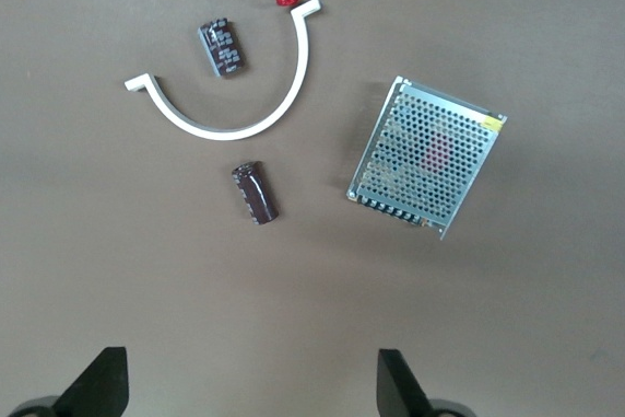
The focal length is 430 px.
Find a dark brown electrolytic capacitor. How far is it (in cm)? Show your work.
Pixel: (247, 174)
Edge pixels: (244, 163), (270, 220)
Apparent size = √((270 - 244)² + (220 - 163)²) = 63 px
Real size ≈ 6.4 cm
Depth = focal length × real size / apparent size = 430 × 6.4 / 63 = 43.7 cm
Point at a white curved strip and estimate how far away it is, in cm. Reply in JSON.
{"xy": [148, 81], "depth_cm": 40.4}
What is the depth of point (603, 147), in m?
0.417
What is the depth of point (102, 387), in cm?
12.9
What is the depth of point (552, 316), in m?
0.482
